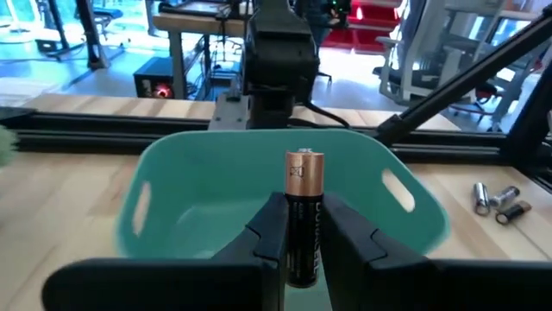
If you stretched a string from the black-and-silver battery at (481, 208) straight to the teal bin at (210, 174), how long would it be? 300 mm
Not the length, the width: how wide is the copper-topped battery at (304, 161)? 13 mm
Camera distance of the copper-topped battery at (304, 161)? 99 mm
